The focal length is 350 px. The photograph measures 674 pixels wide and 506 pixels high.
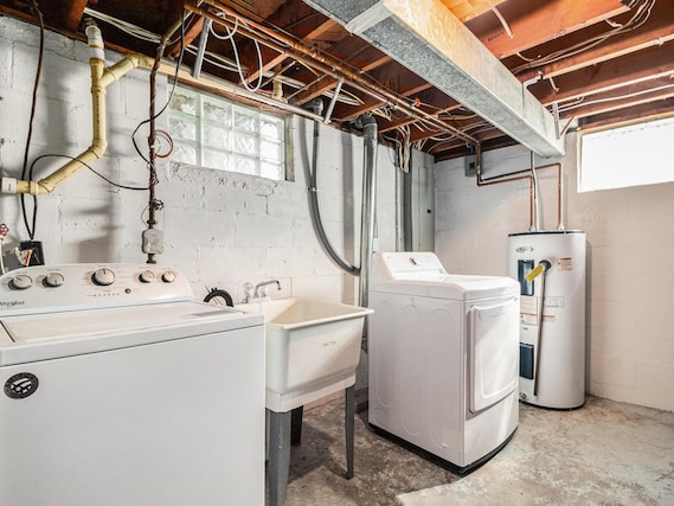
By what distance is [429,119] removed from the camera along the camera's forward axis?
8.44 feet

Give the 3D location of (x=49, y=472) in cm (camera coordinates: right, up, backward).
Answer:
(-69, -53, -83)

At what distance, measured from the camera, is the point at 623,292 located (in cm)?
271

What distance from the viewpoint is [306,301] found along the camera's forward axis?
2.23 m

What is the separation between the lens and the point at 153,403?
975 millimetres

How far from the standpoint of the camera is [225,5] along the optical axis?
1467 millimetres

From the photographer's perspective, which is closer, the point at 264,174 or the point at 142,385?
the point at 142,385

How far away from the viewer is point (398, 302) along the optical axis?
2.15 m

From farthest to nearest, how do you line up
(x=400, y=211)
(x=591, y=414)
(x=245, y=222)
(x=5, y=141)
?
(x=400, y=211) → (x=591, y=414) → (x=245, y=222) → (x=5, y=141)

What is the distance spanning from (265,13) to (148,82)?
695mm

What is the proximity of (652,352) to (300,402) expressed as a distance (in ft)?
8.61

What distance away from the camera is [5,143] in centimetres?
141

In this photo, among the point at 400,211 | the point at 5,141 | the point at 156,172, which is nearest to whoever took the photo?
the point at 5,141

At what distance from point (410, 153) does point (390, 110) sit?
78cm

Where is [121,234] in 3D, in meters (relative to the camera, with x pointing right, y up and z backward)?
(-1.05, 0.09, -1.69)

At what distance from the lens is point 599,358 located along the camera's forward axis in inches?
111

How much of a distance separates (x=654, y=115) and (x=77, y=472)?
3.72 m

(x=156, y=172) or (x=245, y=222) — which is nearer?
(x=156, y=172)

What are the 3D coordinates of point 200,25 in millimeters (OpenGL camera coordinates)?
(-618, 1028, -1582)

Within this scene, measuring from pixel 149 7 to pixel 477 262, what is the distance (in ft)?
10.1

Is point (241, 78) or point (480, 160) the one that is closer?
point (241, 78)

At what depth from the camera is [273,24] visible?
64.6 inches

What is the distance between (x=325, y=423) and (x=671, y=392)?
2410mm
